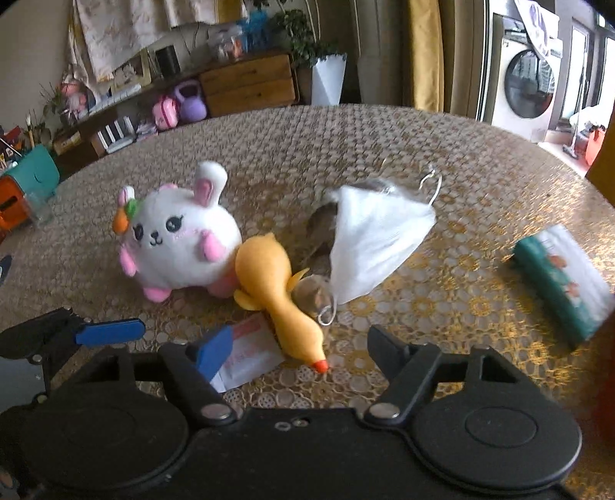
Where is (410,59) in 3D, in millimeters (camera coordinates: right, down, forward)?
(549, -1035, 1114)

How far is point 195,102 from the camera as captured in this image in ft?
4.56

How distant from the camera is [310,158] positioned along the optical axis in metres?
0.38

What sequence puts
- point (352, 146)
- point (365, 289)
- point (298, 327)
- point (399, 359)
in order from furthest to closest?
point (352, 146) → point (365, 289) → point (298, 327) → point (399, 359)

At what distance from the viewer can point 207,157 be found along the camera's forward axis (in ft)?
1.40

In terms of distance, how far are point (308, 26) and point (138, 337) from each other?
1.77 metres

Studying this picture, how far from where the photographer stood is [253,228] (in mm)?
295

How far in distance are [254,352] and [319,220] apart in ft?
0.38

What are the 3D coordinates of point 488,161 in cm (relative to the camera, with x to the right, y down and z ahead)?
(27.1, -14.8, 33.4)

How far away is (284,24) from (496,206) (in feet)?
5.35

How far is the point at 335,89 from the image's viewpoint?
1.49m

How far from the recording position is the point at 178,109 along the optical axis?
143.2 centimetres

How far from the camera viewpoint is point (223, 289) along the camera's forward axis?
0.23 metres

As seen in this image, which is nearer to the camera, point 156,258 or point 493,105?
point 156,258

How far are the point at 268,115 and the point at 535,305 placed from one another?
0.54 meters

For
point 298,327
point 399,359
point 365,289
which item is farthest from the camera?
point 365,289

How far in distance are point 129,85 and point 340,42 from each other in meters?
1.40

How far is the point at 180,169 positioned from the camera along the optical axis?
0.42 m

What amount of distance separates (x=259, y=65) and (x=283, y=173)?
1.35m

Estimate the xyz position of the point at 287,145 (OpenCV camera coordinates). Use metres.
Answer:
(-0.023, -0.177, 0.410)

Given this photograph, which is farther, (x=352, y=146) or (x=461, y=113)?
(x=461, y=113)

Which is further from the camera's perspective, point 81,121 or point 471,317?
point 81,121

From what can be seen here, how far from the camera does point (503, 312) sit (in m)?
0.19
